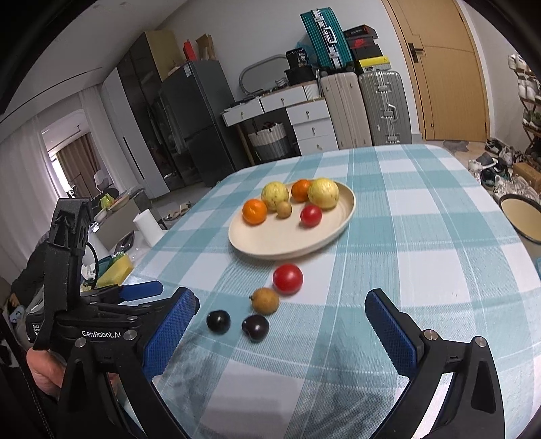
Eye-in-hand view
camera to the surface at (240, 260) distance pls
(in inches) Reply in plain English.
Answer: The distance between the lens and the surface at (240, 260) is 12.0 inches.
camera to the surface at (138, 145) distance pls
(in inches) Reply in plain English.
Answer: The distance between the lens and the surface at (138, 145) is 106.4 inches.
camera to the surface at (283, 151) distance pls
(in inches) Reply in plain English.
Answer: The distance between the lens and the surface at (283, 151) is 84.5 inches.
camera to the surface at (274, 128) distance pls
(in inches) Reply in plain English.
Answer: The distance between the lens and the surface at (274, 128) is 77.1 inches.
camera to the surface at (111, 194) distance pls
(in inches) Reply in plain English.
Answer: The distance between the lens and the surface at (111, 194) is 66.8 inches.
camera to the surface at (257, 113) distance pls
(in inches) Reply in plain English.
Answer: The distance between the lens and the surface at (257, 113) is 71.9 inches.
